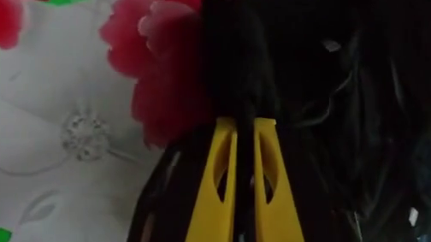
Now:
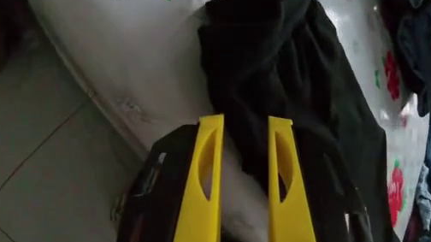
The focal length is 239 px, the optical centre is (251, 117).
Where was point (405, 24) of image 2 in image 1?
[426, 144]
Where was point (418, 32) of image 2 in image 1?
out of view
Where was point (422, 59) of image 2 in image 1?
out of view
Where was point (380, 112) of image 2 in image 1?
out of view
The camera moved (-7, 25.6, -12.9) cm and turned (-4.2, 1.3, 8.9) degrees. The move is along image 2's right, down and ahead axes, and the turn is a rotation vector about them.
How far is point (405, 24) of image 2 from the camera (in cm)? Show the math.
Match in image 1: (426, 144)
Lens distortion: too large to triangulate
Depth by eye: about 64.5 cm
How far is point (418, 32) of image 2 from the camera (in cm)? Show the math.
Match in image 1: out of view, so can't triangulate
Depth by eye: about 61.7 cm
